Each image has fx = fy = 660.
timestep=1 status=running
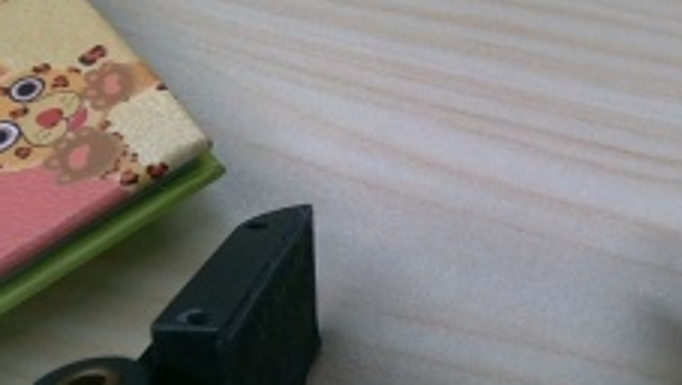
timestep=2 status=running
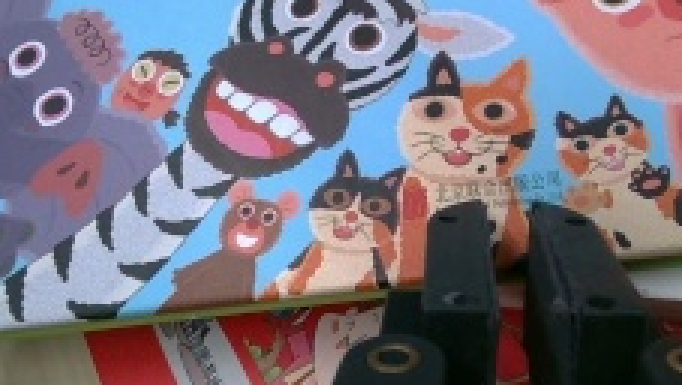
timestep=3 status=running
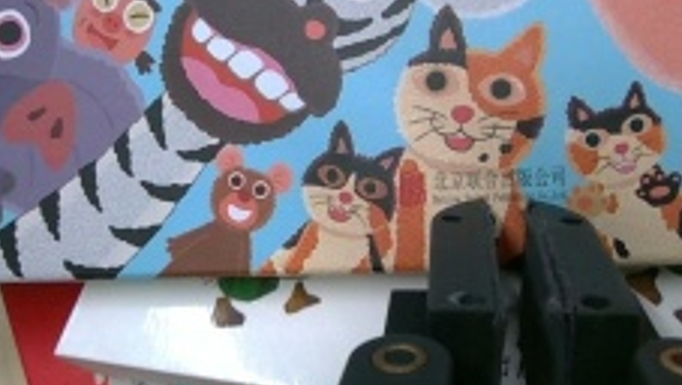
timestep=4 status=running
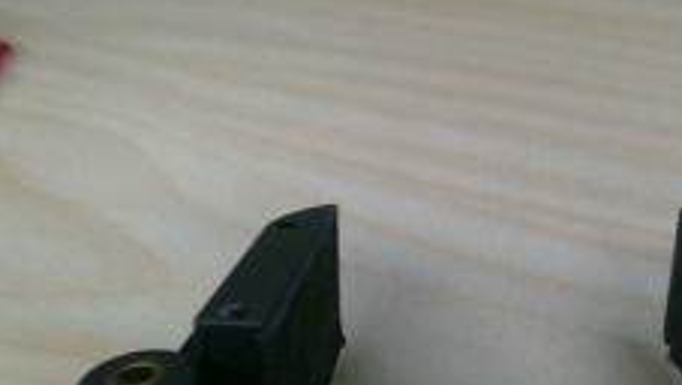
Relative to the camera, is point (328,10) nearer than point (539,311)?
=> No
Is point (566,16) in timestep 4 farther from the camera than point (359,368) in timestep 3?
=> Yes
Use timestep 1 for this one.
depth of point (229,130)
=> 13.4 cm
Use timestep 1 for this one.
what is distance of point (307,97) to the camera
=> 13.6 cm
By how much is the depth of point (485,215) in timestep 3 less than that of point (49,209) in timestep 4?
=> 4.8 cm
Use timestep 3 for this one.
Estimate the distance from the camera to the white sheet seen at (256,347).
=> 11.9 cm
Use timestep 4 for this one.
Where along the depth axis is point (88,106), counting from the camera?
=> 15.1 cm
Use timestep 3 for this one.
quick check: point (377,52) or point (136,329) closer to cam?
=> Point (377,52)
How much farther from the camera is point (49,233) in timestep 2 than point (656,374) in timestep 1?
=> 3.1 cm
